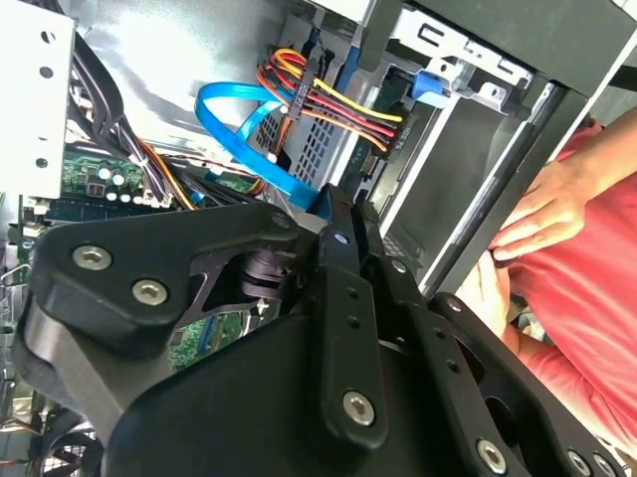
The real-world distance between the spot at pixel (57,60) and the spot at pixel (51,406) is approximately thirty-five centimetres.
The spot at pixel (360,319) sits eight centimetres from the camera.
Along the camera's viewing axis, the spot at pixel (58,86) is twelve centimetres out.
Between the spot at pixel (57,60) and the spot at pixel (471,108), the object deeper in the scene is the spot at pixel (471,108).
